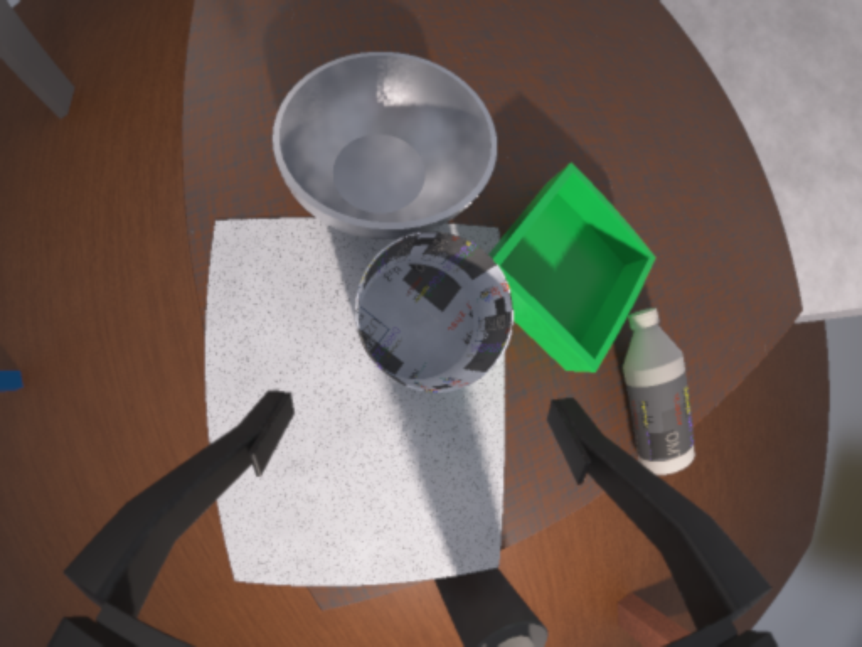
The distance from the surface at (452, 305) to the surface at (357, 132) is 17.6cm.
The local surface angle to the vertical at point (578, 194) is 0 degrees.
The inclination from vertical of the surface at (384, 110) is 43 degrees.
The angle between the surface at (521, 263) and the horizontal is 0 degrees.
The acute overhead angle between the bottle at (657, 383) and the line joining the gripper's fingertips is 72 degrees.
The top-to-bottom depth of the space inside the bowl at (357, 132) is 6.8cm.
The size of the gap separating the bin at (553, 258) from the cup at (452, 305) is 1.0cm.
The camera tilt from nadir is 14 degrees.
